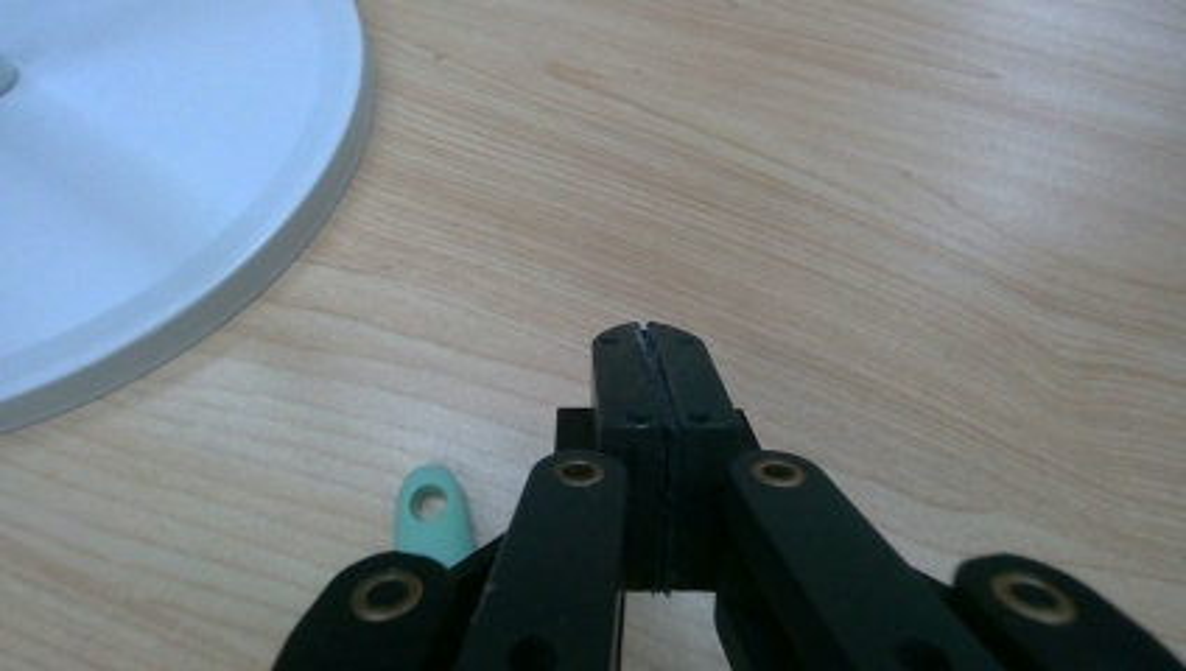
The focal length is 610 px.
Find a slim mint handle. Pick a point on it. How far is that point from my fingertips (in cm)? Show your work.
Where the fingertips would meet: pixel (640, 370), depth ≈ 11.2 cm
Slim mint handle: pixel (434, 527), depth ≈ 12.9 cm
Ahead = object depth - fingertip depth = 12.9 - 11.2 = 1.7 cm
Right of the fingertips ≈ -4.2 cm
Down from the fingertips ≈ 3.4 cm
Distance = sqrt(ahead^2 + right^2 + down^2) = sqrt(1.7^2 + (-4.2)^2 + 3.4^2) = 5.7 cm
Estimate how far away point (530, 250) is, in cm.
16.6
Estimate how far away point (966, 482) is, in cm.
14.2
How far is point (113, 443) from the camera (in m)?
0.138
